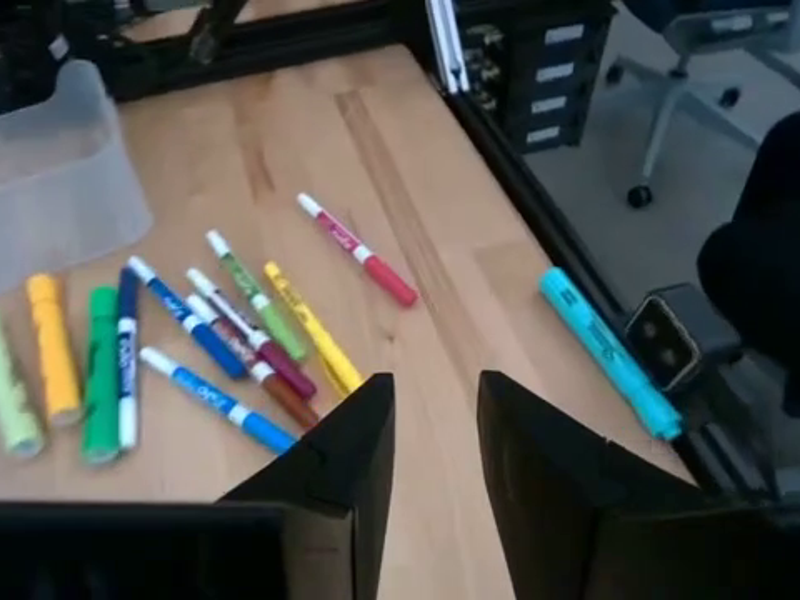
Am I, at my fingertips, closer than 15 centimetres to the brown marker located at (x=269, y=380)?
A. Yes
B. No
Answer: B. No
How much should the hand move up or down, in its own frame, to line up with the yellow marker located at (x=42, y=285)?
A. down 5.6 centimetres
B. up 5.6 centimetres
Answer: A. down 5.6 centimetres
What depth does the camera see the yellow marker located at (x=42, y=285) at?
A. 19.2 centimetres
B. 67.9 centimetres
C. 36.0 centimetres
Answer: C. 36.0 centimetres
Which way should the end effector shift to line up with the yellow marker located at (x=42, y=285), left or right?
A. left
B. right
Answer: A. left
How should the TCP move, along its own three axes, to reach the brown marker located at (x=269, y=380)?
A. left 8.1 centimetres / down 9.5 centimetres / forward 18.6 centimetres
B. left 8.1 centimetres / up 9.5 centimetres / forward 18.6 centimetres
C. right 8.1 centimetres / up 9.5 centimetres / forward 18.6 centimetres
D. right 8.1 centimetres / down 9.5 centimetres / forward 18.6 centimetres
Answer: A. left 8.1 centimetres / down 9.5 centimetres / forward 18.6 centimetres
